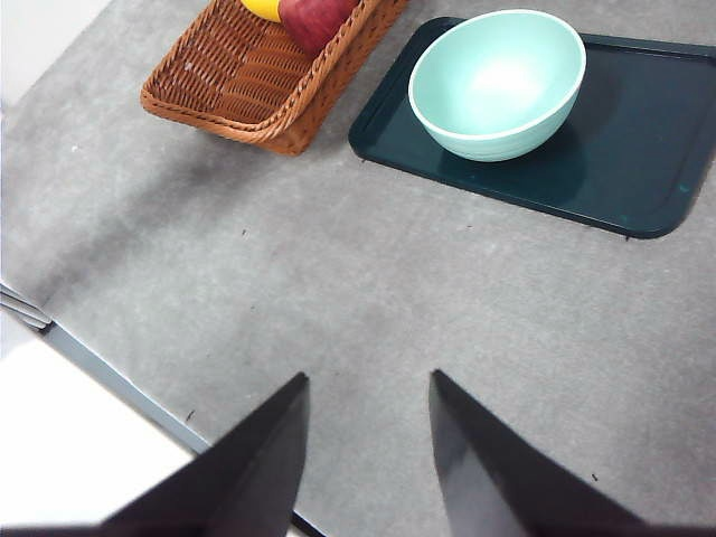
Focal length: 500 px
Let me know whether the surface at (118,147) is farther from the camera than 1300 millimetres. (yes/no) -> No.
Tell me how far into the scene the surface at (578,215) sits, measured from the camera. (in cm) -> ~33.8 centimetres.
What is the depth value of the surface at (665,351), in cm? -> ~29.1 centimetres.
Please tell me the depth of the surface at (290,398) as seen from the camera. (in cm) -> ~10.6 centimetres.
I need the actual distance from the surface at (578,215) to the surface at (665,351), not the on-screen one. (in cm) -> ~10.0 centimetres.
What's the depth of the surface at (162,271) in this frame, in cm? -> ~45.4 centimetres.
